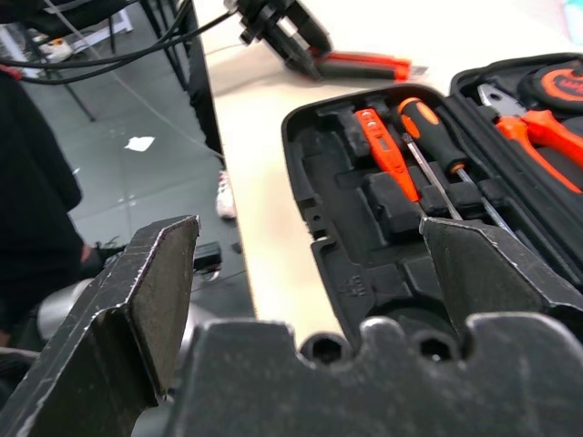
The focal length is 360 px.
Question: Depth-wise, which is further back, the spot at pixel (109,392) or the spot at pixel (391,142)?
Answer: The spot at pixel (391,142)

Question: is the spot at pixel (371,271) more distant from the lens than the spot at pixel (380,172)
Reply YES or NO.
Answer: NO

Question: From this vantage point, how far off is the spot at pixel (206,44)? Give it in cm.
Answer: Around 45.4 cm

